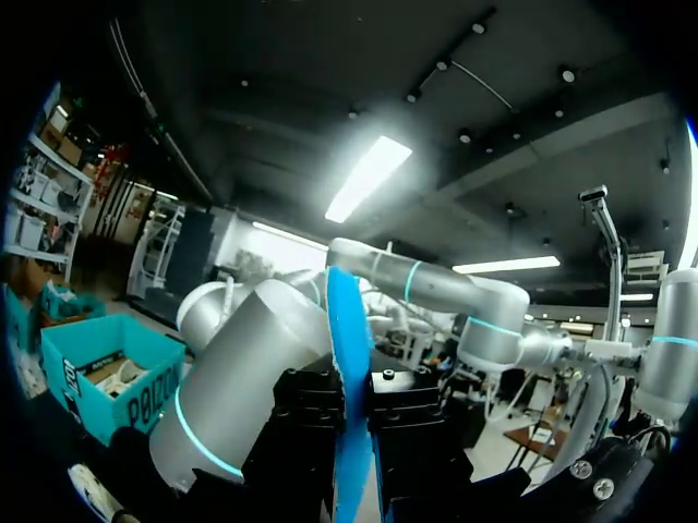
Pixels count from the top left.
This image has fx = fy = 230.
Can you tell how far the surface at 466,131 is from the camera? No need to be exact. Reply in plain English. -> About 1.8 m.
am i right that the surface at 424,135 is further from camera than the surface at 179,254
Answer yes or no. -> Yes.
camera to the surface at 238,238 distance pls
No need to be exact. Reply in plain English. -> Approximately 5.0 m.
